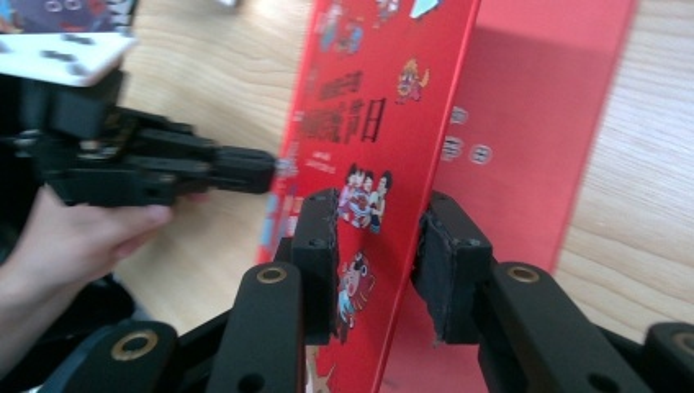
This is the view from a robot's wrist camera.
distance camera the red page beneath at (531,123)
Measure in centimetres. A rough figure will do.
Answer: 17
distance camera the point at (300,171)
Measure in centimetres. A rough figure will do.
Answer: 22
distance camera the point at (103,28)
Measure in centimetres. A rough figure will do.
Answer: 36
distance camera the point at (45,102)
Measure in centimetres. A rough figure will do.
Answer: 18
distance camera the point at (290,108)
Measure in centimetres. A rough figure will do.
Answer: 25
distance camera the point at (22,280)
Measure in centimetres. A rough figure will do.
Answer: 24
